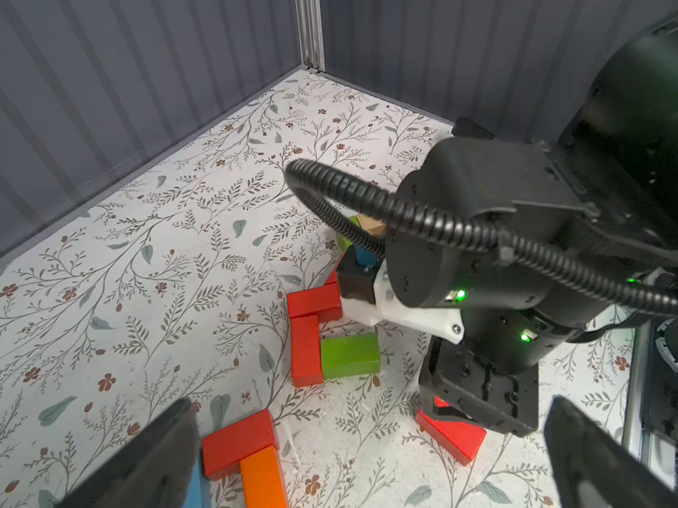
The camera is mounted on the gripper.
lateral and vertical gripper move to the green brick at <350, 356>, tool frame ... left: 1.9 cm and down: 19.6 cm
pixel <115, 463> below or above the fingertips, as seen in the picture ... below
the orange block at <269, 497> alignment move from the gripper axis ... left: 8.1 cm and down: 23.3 cm
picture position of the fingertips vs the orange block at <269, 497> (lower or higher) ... higher
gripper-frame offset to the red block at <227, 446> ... left: 12.4 cm, down: 22.1 cm and forward: 12.8 cm
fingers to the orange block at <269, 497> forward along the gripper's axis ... 9.7 cm
